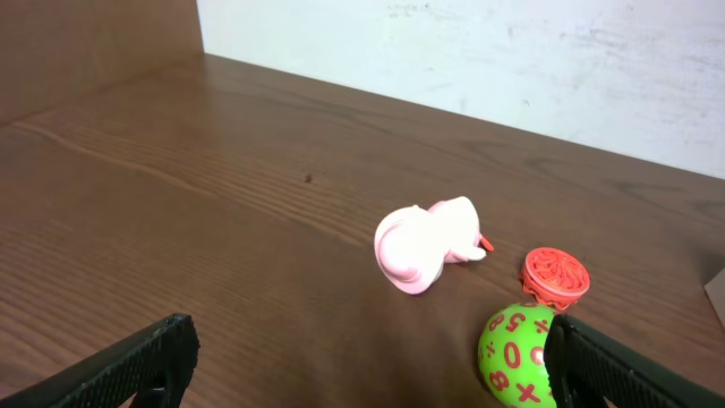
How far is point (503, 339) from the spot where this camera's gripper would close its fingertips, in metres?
0.154

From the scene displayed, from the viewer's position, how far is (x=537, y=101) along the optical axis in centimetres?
53.9

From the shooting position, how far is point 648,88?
0.482 metres

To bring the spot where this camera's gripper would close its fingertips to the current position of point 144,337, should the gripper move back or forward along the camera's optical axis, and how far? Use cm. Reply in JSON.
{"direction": "back", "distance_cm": 1.8}

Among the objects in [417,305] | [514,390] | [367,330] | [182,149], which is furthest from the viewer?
[182,149]

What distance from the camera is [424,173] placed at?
0.446 metres

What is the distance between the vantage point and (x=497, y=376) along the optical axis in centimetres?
21.5

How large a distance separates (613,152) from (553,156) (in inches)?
4.37

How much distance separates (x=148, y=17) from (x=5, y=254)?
43.9 cm

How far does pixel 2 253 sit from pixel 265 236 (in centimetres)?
20.3

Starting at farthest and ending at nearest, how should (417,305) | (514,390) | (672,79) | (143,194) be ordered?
(672,79) > (143,194) > (417,305) > (514,390)

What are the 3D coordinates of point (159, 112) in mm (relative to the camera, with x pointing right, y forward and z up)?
(-279, 497, 125)

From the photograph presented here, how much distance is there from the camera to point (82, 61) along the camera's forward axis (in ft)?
1.629

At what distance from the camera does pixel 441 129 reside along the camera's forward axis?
54.2 cm

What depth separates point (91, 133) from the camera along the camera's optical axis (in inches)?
17.29

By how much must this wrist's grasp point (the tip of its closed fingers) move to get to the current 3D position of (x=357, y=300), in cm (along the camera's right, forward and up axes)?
(-0.5, 19.6, -4.3)

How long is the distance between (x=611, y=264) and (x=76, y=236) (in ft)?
1.607

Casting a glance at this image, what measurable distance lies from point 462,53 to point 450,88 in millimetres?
56

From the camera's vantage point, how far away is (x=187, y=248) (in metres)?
0.313

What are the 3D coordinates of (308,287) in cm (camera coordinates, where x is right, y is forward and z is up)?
(-4.5, 29.6, -6.7)

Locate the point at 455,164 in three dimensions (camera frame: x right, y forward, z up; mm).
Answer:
(116, 468, 50)

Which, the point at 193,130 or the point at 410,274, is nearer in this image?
the point at 410,274

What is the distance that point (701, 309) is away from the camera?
12.67 inches

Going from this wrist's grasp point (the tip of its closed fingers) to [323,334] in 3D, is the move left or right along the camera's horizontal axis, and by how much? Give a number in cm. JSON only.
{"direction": "left", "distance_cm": 2.9}

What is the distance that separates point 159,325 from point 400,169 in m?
0.382

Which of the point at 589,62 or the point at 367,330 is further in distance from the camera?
the point at 589,62

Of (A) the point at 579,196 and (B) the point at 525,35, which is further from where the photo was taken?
(B) the point at 525,35
